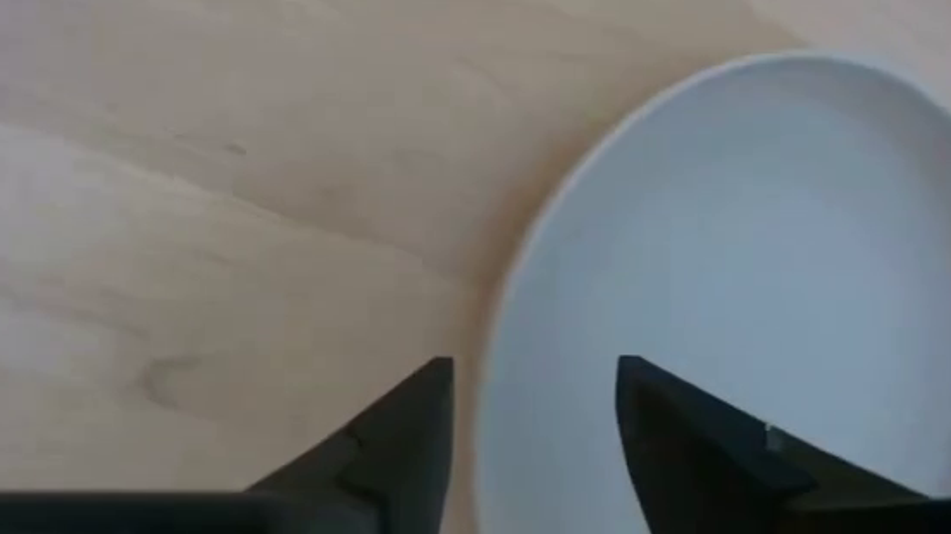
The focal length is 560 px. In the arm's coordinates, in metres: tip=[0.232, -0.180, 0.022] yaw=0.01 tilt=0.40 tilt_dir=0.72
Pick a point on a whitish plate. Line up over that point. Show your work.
Whitish plate: at (774, 247)
Where the gripper would land: (489, 349)
Gap right in the image: about 0.089 m
Gap up in the image: about 0.024 m
Image right, in the arm's axes = (cos(yaw), sin(yaw)) = (cos(0.01), sin(0.01)) = (1.000, 0.010)
Image up, in the arm's axes = (-sin(yaw), cos(yaw)) = (-0.010, 1.000)
Move = gap right * image right + gap up * image up = 0.089 * (1.000, 0.010) + 0.024 * (-0.010, 1.000) = (0.089, 0.025) m
Target = tip + move = (0.232, -0.180) + (0.089, 0.025) = (0.321, -0.155) m
Length of the move = sqrt(0.089^2 + 0.025^2) = 0.092 m
Already lined up (within 0.02 m)? 0.092 >= 0.02, so no
